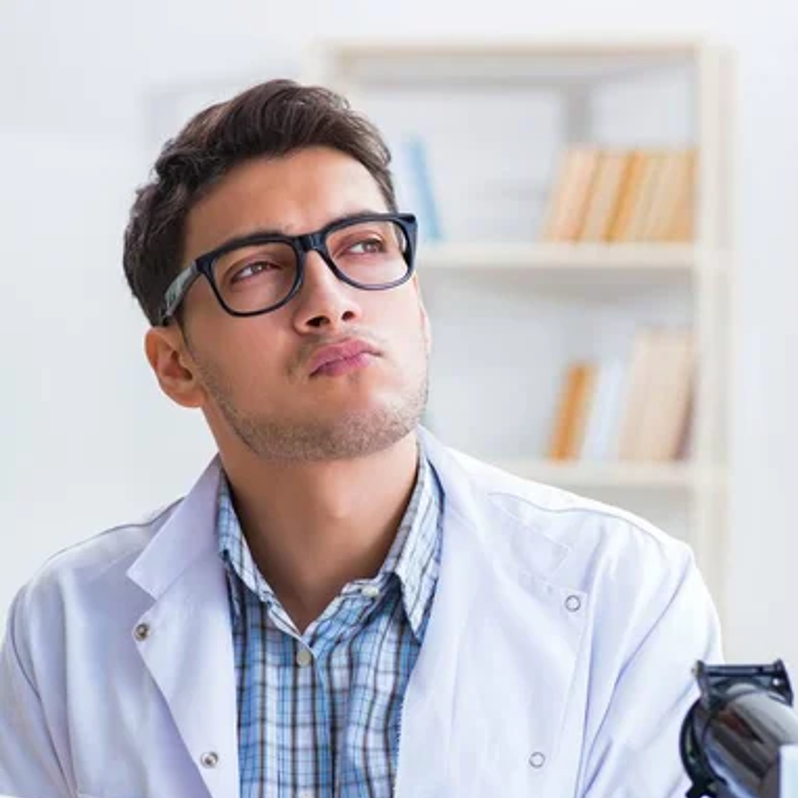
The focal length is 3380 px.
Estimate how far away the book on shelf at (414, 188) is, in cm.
504.9
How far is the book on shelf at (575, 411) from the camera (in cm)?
510.2
